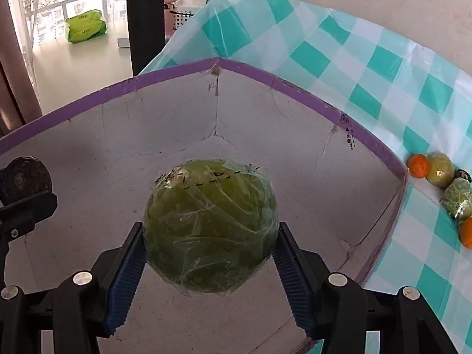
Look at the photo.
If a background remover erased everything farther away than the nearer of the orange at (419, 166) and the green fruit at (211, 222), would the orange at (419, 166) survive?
no

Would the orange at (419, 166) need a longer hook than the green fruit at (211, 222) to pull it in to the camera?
yes

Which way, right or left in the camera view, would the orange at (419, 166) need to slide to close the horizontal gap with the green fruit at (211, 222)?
left

